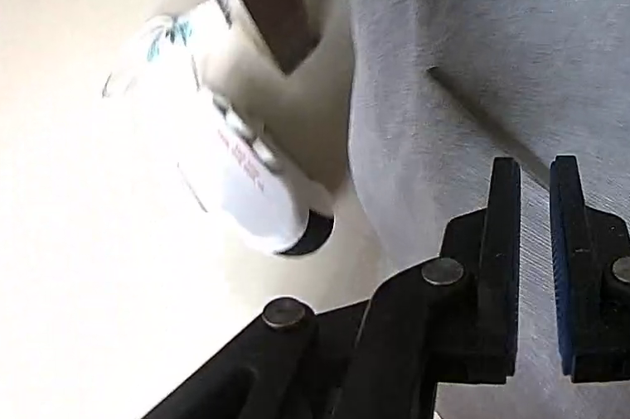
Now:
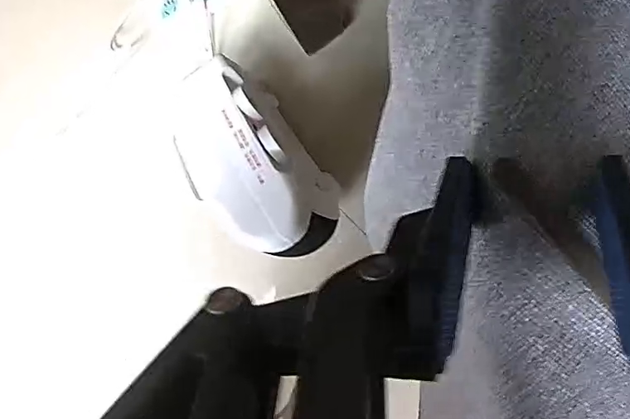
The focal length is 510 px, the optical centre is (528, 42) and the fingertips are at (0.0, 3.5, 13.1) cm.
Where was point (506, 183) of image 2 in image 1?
[436, 79]
